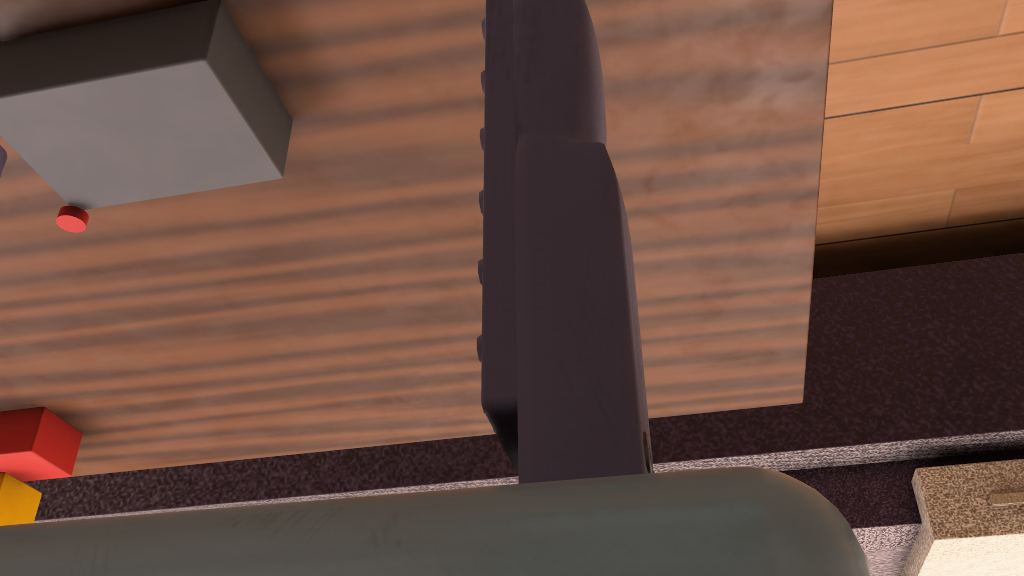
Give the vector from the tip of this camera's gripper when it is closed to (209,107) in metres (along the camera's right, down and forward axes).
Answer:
(-0.149, -0.059, 0.351)

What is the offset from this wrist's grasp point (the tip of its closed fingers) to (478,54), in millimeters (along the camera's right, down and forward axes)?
(-16, -93, 382)

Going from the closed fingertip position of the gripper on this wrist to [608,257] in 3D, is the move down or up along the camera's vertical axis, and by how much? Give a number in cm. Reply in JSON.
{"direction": "down", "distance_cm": 2.9}

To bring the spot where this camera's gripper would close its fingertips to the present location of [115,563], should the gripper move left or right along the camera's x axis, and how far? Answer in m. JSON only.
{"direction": "left", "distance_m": 0.024}

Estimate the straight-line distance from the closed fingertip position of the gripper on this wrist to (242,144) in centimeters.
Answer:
40.1

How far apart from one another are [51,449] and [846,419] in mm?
1325

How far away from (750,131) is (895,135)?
1277 mm

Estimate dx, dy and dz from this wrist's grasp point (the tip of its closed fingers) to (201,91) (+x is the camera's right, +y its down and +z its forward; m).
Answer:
(-0.150, -0.065, 0.342)

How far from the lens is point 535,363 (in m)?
0.08

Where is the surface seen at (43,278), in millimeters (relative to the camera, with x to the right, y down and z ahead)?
(-338, -7, 671)

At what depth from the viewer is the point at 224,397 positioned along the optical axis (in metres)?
0.83

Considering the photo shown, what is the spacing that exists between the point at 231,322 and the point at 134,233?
12.1 centimetres

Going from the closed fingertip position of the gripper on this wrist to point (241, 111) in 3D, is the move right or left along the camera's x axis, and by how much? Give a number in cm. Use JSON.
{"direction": "left", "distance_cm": 13.5}

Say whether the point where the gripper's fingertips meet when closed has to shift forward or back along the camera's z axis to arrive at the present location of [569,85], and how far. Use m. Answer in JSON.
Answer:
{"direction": "back", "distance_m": 0.018}

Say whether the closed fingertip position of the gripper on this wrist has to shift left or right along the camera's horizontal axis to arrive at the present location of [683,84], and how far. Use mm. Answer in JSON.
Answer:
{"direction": "right", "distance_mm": 97}

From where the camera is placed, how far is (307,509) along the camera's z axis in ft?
0.21

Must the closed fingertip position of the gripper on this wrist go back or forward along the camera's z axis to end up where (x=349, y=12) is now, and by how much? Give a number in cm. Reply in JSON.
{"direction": "forward", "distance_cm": 35.8}

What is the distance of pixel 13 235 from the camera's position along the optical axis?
0.63 meters

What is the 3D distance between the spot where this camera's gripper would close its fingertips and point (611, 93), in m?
0.42

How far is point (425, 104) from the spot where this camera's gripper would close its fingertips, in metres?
0.42
